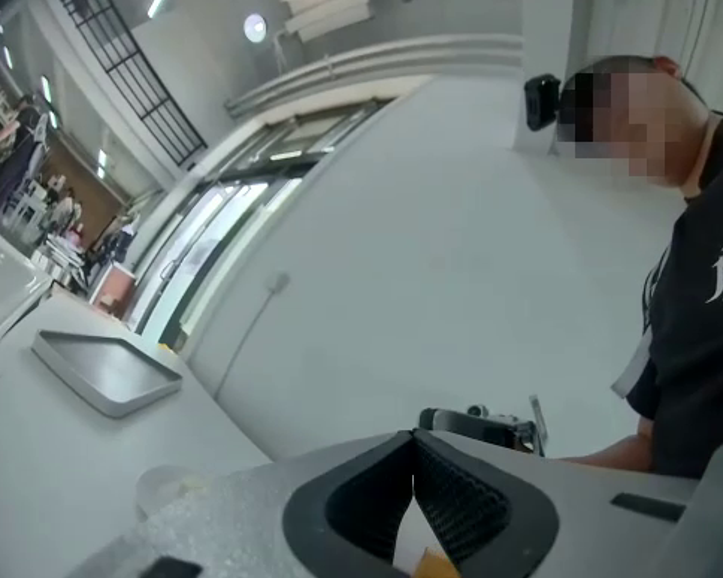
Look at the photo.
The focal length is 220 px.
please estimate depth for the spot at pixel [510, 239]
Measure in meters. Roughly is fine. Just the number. 0.78
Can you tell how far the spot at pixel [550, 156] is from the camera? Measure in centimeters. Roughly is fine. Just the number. 98
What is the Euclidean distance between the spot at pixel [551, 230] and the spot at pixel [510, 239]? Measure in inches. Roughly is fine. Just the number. 8
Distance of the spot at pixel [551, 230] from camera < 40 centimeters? No
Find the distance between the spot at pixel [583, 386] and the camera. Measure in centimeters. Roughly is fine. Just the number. 43
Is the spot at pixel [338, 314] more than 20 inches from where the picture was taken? Yes
